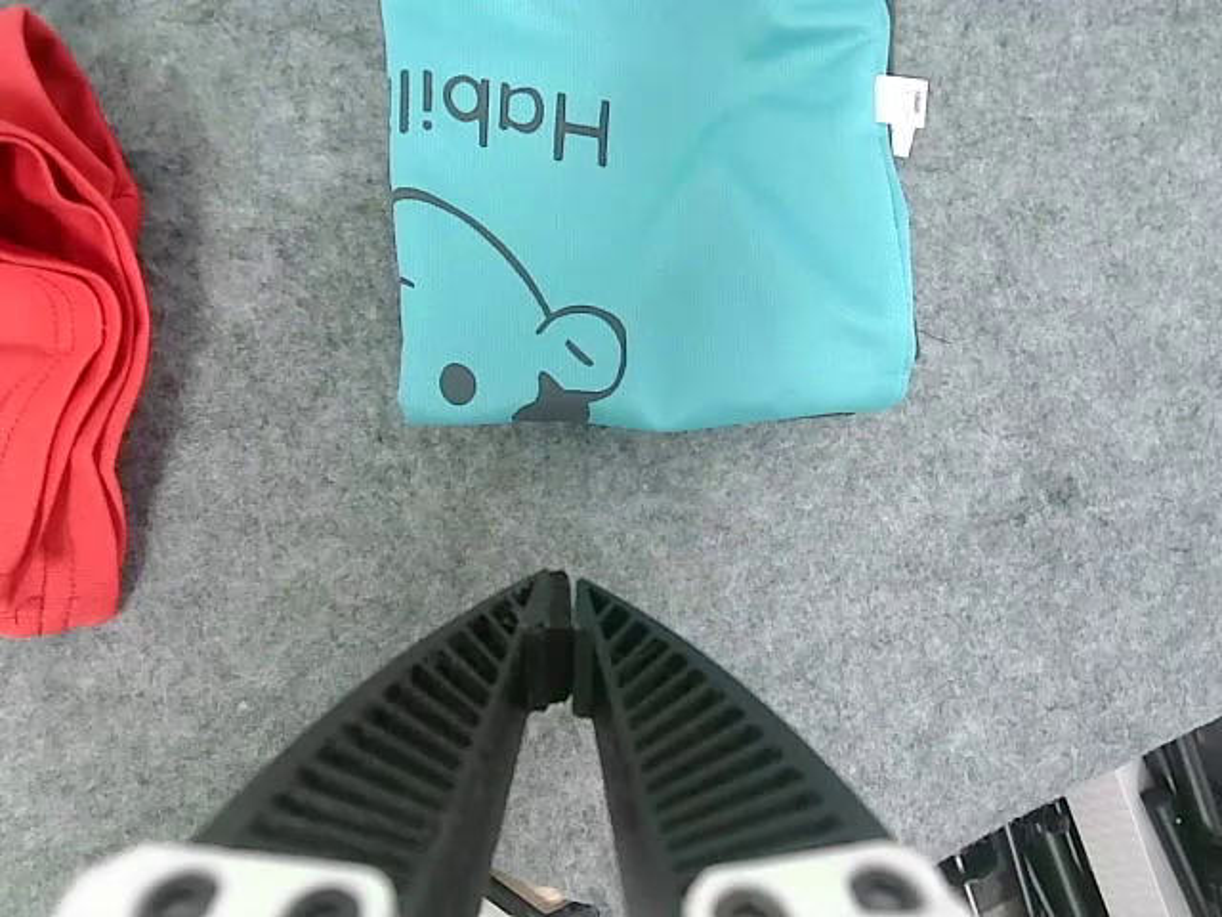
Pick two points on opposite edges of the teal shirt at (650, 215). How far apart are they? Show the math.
Real size ≈ 14.2 cm
Edge pixels: (392, 215), (907, 215)
Apparent size = 907 - 392 = 515 px
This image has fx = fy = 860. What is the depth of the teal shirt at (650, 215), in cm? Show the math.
Distance from the camera = focal length * real size / apparent size = 860 * 14.2 / 515 = 23.7 cm
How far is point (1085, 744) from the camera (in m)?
0.311
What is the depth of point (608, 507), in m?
0.278
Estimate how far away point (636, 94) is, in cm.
25.3
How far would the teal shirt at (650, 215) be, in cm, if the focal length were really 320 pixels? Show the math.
Distance from the camera = focal length * real size / apparent size = 320 * 14.2 / 515 = 8.8 cm
